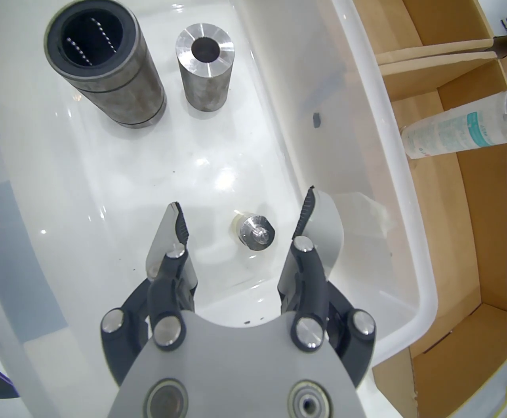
How about the shorter steel bushing, does it exceed 2 centimeters across? Reply YES or NO.
YES
Pick the farther one: the shorter steel bushing or the dark bearing sleeve.
the shorter steel bushing
